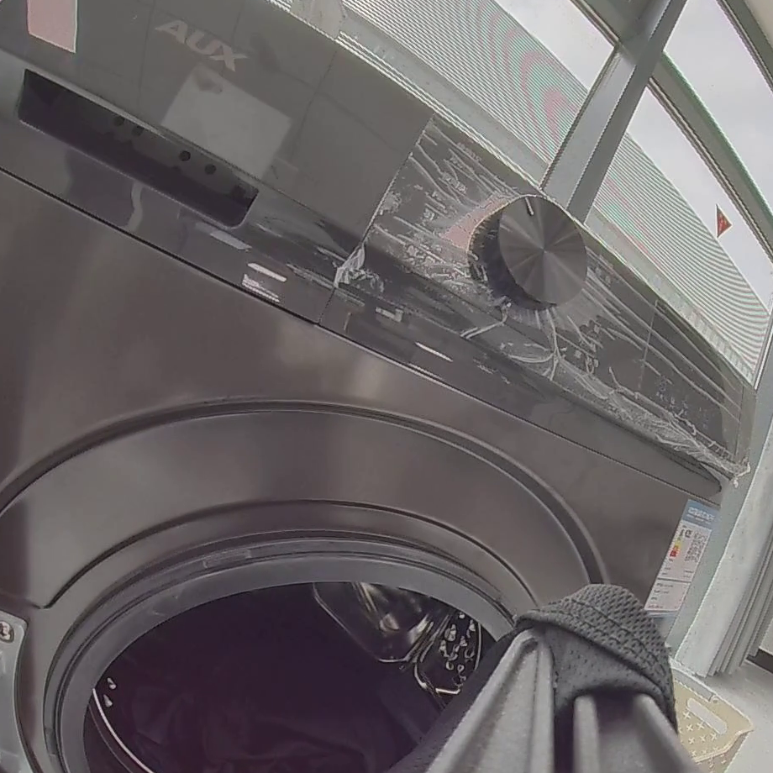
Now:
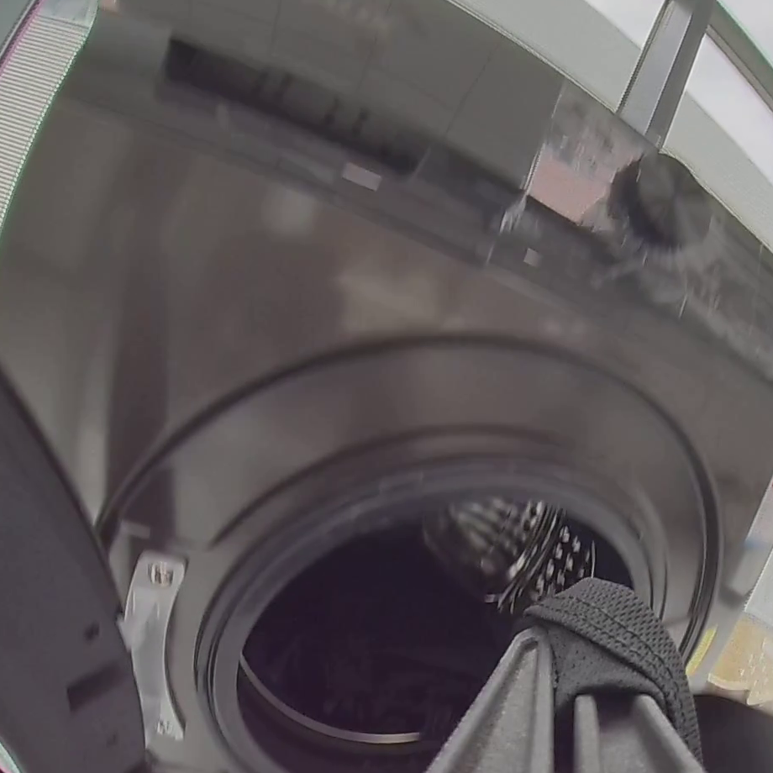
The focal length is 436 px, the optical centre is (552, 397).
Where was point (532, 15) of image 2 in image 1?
[476, 59]
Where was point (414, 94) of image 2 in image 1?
[249, 140]
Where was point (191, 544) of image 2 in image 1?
[33, 602]
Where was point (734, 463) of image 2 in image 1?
[620, 536]
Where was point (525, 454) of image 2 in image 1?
[372, 530]
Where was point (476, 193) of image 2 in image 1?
[314, 243]
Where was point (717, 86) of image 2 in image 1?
[661, 139]
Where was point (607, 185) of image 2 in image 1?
[467, 236]
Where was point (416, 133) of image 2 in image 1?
[245, 182]
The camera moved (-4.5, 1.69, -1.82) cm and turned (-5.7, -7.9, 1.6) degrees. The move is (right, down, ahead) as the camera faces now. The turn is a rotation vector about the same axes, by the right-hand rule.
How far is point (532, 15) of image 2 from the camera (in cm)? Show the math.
In image 1: (476, 59)
Lens distortion: too large to triangulate
Depth ≈ 89.0 cm
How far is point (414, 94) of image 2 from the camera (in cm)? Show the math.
In image 1: (249, 140)
Lens distortion: too large to triangulate
Depth ≈ 15.8 cm
